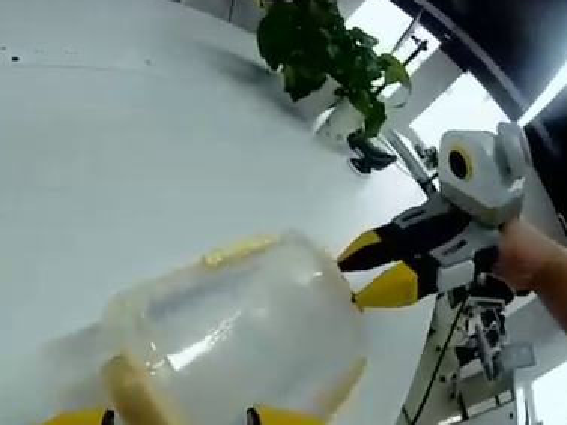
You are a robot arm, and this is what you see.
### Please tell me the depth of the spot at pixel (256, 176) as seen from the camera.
395 mm.

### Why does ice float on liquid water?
Ice floats because it is less dense than liquid water.

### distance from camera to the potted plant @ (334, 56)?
582 mm.

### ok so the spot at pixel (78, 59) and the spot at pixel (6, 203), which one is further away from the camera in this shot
The spot at pixel (78, 59).

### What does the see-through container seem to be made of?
It seems to be made of clear plastic.

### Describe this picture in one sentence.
A hand-held gripper with black and yellow fingers reaches toward a clear container with yellowish edges on a white surface, with a leafy green potted plant in the background.

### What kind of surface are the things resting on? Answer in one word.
Table

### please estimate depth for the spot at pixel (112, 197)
221 mm.

